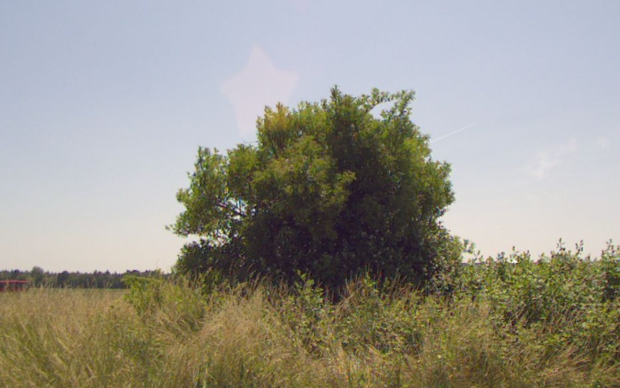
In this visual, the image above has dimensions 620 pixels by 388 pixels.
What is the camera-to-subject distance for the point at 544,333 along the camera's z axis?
35.7ft

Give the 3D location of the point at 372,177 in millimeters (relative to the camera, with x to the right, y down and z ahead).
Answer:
(1313, -328, 15190)

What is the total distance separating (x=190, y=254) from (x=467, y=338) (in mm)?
7215

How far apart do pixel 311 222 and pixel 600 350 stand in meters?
5.75

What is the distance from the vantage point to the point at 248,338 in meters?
7.76

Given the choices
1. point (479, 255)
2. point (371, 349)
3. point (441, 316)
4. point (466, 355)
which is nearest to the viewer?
point (371, 349)

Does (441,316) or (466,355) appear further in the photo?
(441,316)

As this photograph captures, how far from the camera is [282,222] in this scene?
1515 cm

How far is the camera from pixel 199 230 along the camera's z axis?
55.6 ft

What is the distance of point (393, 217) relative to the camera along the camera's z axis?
49.1ft

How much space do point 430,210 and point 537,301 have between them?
4864 millimetres

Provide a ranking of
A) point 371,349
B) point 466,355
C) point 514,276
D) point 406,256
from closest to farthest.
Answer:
point 371,349 < point 466,355 < point 514,276 < point 406,256

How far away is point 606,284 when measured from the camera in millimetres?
13368

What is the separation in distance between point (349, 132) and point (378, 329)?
21.6ft

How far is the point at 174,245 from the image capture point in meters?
16.2

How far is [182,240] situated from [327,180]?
3.74 metres

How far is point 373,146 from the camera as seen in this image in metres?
15.3

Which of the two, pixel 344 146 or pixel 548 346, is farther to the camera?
pixel 344 146

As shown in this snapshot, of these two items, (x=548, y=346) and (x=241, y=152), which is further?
(x=241, y=152)

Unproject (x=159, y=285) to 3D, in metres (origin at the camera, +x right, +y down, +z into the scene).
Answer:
(-2.46, 1.43, 11.32)

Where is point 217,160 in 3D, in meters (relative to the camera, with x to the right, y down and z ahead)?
(-2.16, -0.74, 16.44)

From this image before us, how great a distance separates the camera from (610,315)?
12289 mm

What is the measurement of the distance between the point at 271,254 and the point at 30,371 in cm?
743
